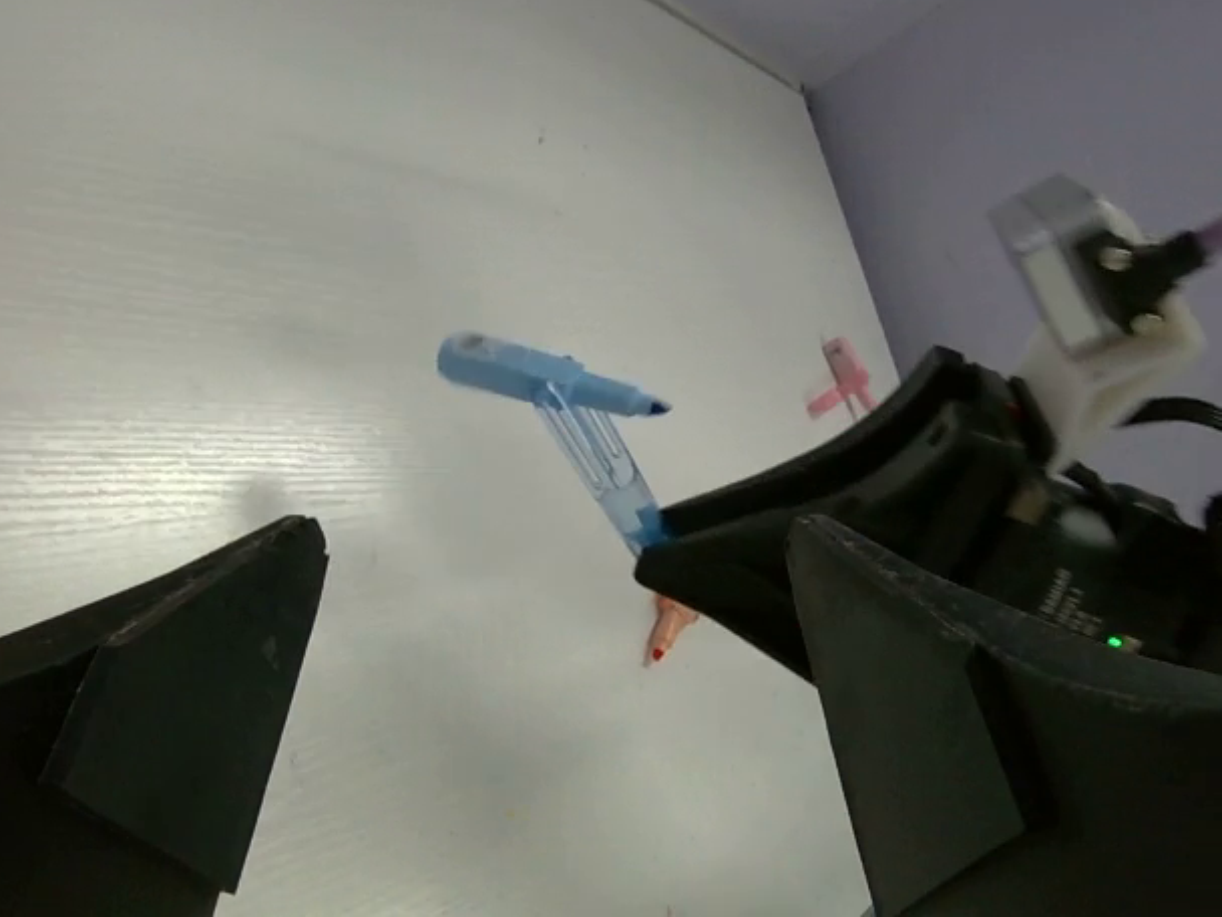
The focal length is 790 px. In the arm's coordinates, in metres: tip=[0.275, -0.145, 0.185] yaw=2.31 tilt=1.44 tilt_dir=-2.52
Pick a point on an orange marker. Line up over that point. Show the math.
Orange marker: at (674, 626)
Going straight down, the gripper lands at: (220, 682)
Gap right in the picture ≈ 0.224 m
Gap up in the picture ≈ 0.061 m
Picture right, in the arm's axes = (cos(yaw), sin(yaw)) = (cos(2.31), sin(2.31)) = (-0.674, 0.739)
Picture up, in the arm's axes = (-sin(yaw), cos(yaw)) = (-0.739, -0.674)
Move = gap right * picture right + gap up * picture up = 0.224 * (-0.674, 0.739) + 0.061 * (-0.739, -0.674) = (-0.196, 0.124) m
Goal = tip + move = (0.275, -0.145) + (-0.196, 0.124) = (0.079, -0.021) m
Length of the move = sqrt((-0.196)^2 + 0.124^2) = 0.232 m
Already lined up (within 0.02 m)? 0.232 >= 0.02, so no
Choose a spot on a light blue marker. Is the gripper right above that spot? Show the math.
Light blue marker: at (575, 403)
Going straight down, the gripper lands at: (220, 682)
Gap right in the picture ≈ 0.059 m
Gap up in the picture ≈ 0.081 m
Picture right, in the arm's axes = (cos(yaw), sin(yaw)) = (cos(2.31), sin(2.31)) = (-0.674, 0.739)
Picture up, in the arm's axes = (-sin(yaw), cos(yaw)) = (-0.739, -0.674)
Move = gap right * picture right + gap up * picture up = 0.059 * (-0.674, 0.739) + 0.081 * (-0.739, -0.674) = (-0.100, -0.011) m
Goal = tip + move = (0.275, -0.145) + (-0.100, -0.011) = (0.175, -0.156) m
Length of the move = sqrt((-0.100)^2 + (-0.011)^2) = 0.101 m
Lined up (within 0.02 m)? 0.101 >= 0.02, so no
